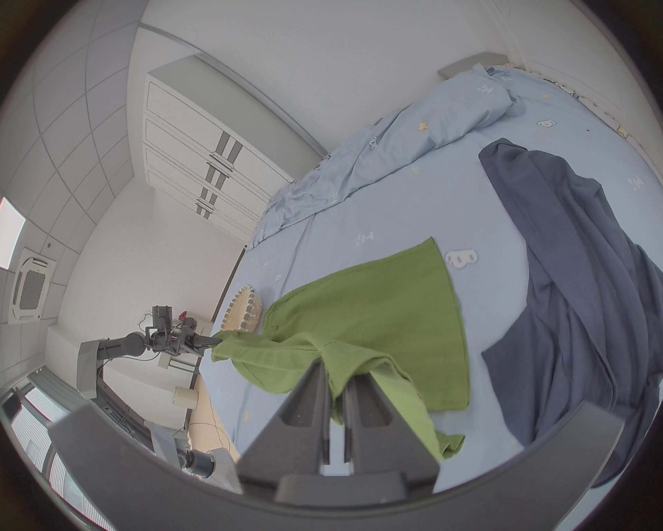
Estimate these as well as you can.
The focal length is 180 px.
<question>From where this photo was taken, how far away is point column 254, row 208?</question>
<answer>67.2 inches</answer>
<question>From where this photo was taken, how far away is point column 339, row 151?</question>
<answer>28.4 inches</answer>
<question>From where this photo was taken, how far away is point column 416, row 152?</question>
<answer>16.5 inches</answer>
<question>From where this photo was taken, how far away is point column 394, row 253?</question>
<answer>13.6 inches</answer>
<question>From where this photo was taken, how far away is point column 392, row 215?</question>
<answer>15.7 inches</answer>
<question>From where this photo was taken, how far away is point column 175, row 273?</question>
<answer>103.7 inches</answer>
